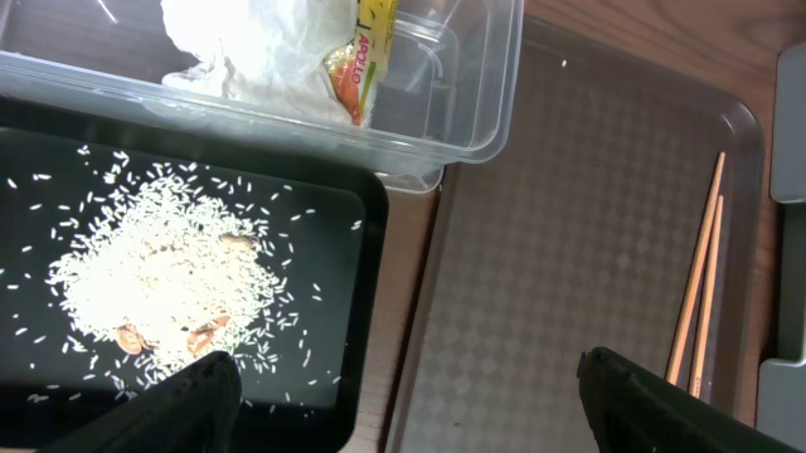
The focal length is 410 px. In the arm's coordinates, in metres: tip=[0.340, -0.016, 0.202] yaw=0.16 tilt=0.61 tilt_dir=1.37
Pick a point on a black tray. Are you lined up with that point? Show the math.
Black tray: at (43, 131)
Where the gripper would land, going straight down: (334, 304)
Offset right in the image ≈ -0.192 m
Offset up in the image ≈ 0.112 m
Image right, in the arm's axes = (cos(yaw), sin(yaw)) = (cos(0.16), sin(0.16)) = (0.987, 0.159)
Image up, in the arm's axes = (-sin(yaw), cos(yaw)) = (-0.159, 0.987)
Move = offset right · image right + offset up · image up = -0.192 · (0.987, 0.159) + 0.112 · (-0.159, 0.987) = (-0.207, 0.080) m
Target = tip + move = (0.340, -0.016) + (-0.207, 0.080) = (0.133, 0.064) m
Distance to move = √((-0.207)² + 0.080²) = 0.222 m
Lined up (within 0.02 m)? 0.222 ≥ 0.02, so no
